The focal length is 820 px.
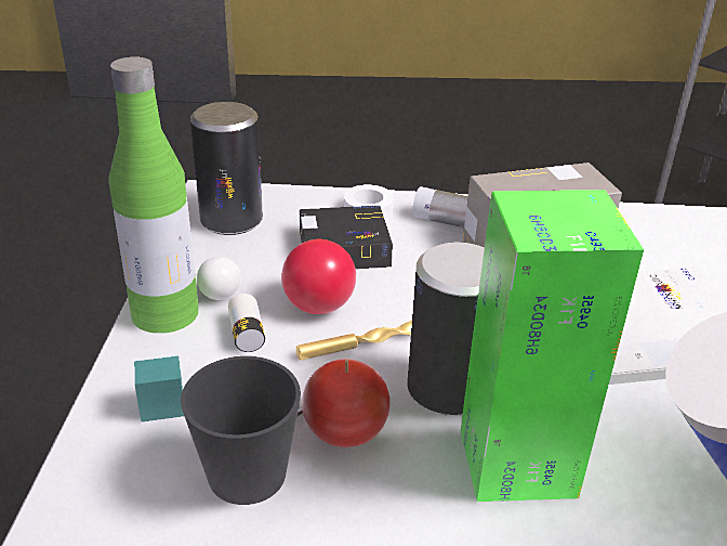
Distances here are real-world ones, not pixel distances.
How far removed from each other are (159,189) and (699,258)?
53.5cm

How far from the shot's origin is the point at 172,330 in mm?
714

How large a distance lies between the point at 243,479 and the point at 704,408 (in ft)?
0.996

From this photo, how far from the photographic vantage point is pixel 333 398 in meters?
0.576

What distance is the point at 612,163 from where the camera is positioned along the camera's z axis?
2726 mm

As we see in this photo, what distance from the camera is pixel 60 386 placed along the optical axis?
1.773 metres

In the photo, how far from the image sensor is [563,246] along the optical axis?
459mm

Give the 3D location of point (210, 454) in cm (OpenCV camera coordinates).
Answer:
(-9.9, 11.7, 53.0)

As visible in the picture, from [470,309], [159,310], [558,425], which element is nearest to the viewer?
[558,425]

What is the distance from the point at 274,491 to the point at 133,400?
0.492 ft

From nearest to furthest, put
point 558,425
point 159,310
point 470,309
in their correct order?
1. point 558,425
2. point 470,309
3. point 159,310

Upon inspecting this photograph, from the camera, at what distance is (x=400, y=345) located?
2.328ft

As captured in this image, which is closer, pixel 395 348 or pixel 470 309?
pixel 470 309

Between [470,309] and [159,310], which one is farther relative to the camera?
[159,310]

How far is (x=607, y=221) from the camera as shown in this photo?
483 mm

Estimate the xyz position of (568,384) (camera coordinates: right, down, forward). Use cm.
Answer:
(12.7, 6.9, 51.4)

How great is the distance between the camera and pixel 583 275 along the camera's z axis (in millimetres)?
467

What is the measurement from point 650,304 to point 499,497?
273mm

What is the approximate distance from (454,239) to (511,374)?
1.178 feet

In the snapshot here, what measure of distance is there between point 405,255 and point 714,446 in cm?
48.6

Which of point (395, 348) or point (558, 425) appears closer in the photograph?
point (558, 425)

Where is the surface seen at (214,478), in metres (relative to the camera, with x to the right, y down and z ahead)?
(-0.100, 0.137, 0.550)

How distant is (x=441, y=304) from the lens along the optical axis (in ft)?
1.903
